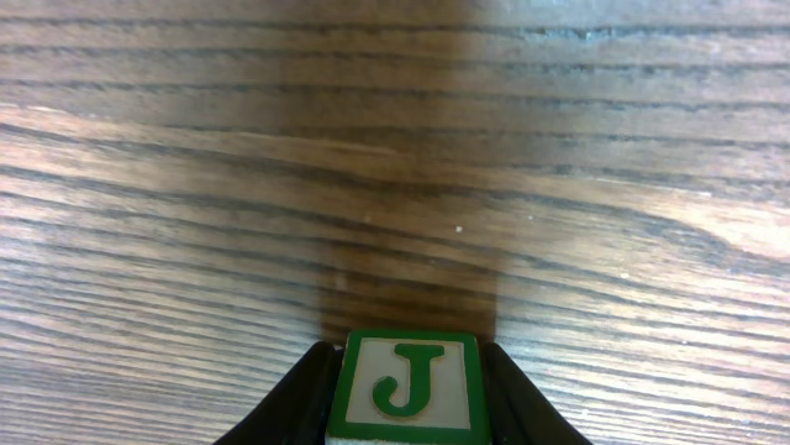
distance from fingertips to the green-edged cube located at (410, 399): 1.8 centimeters
